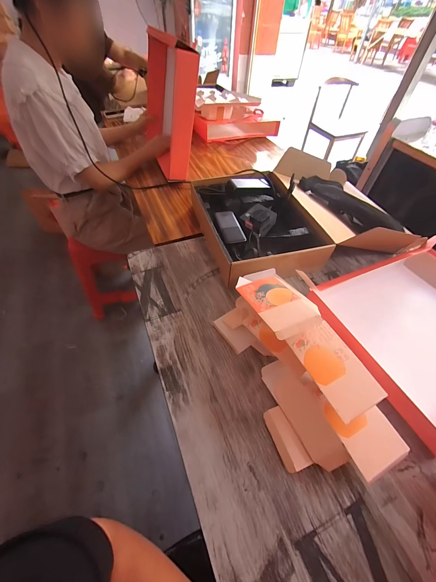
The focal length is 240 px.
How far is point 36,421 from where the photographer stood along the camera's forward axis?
1028 mm

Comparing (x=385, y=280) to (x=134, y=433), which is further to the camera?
(x=134, y=433)

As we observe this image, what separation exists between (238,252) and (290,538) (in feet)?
1.650

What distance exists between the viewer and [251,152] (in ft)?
3.492

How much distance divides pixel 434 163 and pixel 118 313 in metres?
1.523

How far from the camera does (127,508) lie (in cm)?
87.5

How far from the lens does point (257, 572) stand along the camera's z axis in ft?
0.963

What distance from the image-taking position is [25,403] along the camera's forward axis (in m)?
1.083

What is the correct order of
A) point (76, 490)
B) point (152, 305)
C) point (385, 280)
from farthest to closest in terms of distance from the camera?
point (76, 490)
point (385, 280)
point (152, 305)

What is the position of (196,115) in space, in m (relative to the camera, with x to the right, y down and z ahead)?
(-0.096, -0.788, 1.099)

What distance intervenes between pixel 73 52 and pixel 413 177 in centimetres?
186.2

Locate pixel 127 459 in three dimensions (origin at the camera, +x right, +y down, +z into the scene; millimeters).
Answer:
(-362, 669, 973)

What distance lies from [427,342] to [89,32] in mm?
1161

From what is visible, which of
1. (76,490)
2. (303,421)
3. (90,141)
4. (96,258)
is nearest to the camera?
(303,421)

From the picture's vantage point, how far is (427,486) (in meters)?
0.354

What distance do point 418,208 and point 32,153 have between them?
2.031m

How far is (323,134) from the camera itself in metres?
2.355

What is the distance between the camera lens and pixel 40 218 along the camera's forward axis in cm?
168.7

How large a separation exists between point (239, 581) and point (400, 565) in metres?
0.201

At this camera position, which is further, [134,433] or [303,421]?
[134,433]

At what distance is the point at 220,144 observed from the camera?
1.088 meters

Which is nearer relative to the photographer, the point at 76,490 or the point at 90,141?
the point at 90,141

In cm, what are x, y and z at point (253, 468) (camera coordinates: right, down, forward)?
(5.2, 25.9, 35.8)
